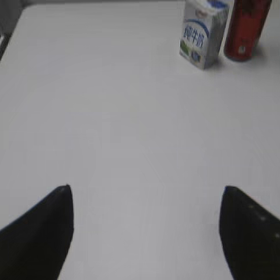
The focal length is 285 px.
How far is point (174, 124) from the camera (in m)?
0.429
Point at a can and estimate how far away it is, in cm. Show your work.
Position in the image: (245, 29)
Endpoints: (229, 25), (261, 32)
Size in the image = sqrt((261 - 229)^2 + (32 - 25)^2) = 33 px
Physical size ≈ 5.3 cm
Distance from the camera = focal length * physical size / size in the image = 285 * 5.3 / 33 = 45.8 cm
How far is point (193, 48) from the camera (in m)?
0.497
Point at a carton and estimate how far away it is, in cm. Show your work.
Position in the image: (202, 32)
Endpoints: (182, 31), (223, 36)
Size in the image = sqrt((223 - 182)^2 + (36 - 31)^2) = 41 px
Physical size ≈ 6.9 cm
Distance from the camera = focal length * physical size / size in the image = 285 * 6.9 / 41 = 48.0 cm
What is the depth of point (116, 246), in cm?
32.5
